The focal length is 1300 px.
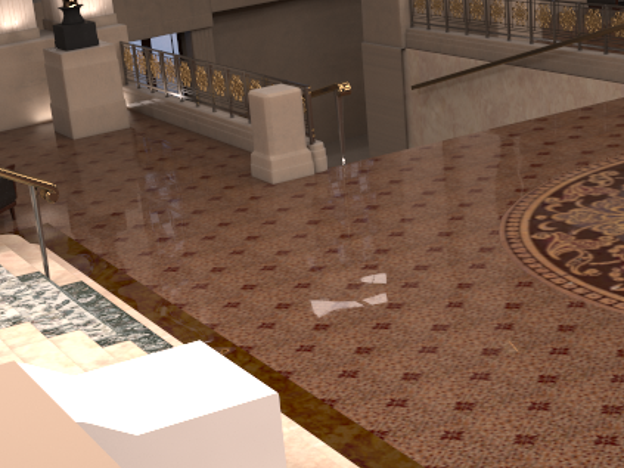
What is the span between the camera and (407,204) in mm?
11149

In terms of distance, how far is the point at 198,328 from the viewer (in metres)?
8.78

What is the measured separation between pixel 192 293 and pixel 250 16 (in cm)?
1651

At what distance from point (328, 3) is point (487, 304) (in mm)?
18143

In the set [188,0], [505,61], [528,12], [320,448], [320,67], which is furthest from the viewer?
[320,67]

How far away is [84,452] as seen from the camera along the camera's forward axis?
4833 mm

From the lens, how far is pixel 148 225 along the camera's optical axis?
11349 mm

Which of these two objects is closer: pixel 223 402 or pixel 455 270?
pixel 223 402

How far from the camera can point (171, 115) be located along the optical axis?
15285mm

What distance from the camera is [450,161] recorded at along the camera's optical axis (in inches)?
487

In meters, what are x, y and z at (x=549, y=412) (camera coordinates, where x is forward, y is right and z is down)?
(7.04, 1.28, 0.96)

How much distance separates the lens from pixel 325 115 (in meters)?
26.6

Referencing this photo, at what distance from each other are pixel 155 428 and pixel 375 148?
572 inches

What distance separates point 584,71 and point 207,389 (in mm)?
10598

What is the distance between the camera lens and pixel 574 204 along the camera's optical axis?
1070 centimetres

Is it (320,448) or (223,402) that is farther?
(320,448)

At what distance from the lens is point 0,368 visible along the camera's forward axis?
575cm

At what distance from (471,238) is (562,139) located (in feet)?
9.91

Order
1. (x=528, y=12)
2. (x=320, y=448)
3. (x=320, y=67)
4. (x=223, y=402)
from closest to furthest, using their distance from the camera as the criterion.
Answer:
(x=223, y=402), (x=320, y=448), (x=528, y=12), (x=320, y=67)

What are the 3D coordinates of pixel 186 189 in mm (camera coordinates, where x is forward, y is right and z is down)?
(12375, -1185, -410)

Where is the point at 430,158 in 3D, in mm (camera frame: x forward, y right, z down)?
(12550, 1100, -687)

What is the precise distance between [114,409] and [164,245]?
17.0ft
